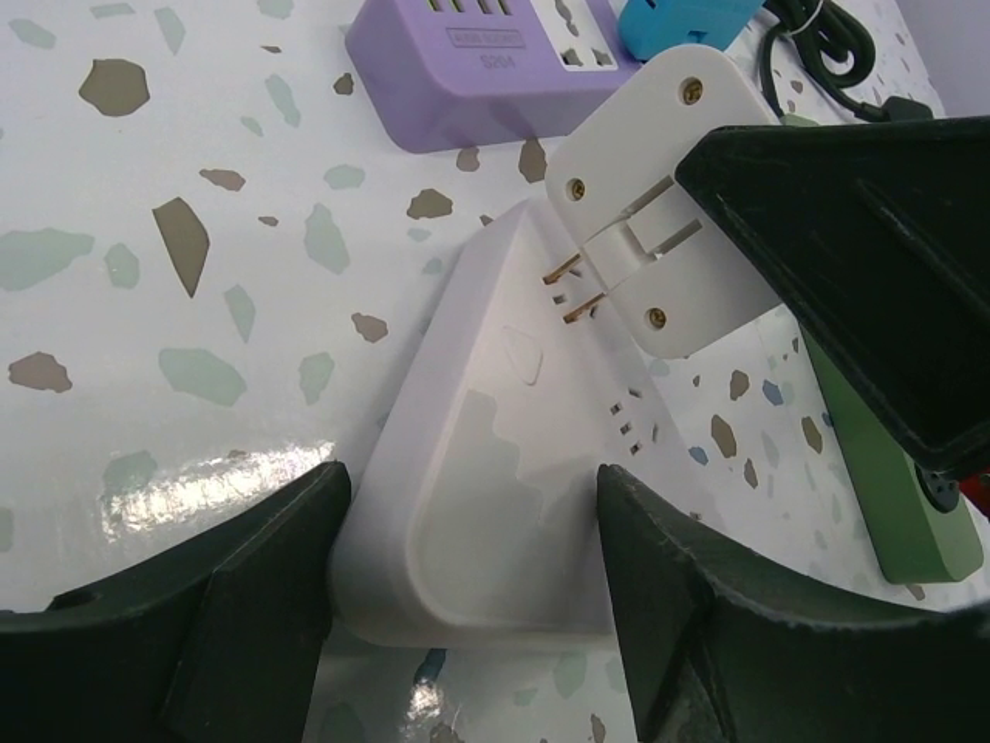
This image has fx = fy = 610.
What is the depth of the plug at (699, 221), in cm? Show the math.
Real size: about 6.4 cm
Edge pixels: (619, 88), (757, 318)
Size in the image = sqrt((757 - 619)^2 + (318 - 88)^2) = 268 px
Distance = focal length * real size / size in the image = 610 * 6.4 / 268 = 14.6 cm
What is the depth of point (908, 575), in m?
0.28
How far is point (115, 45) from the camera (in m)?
0.16
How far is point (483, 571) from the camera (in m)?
0.12
